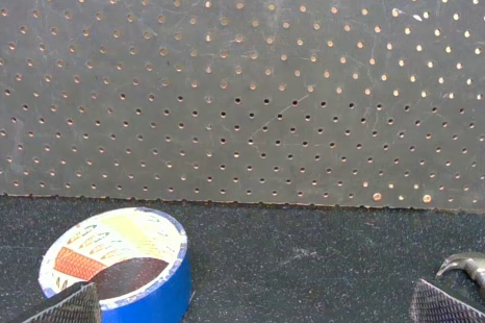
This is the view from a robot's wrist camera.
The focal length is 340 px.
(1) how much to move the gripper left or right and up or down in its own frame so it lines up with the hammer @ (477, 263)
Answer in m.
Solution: 0.175 right and 0.113 down
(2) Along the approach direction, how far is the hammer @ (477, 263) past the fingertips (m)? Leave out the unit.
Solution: 0.139
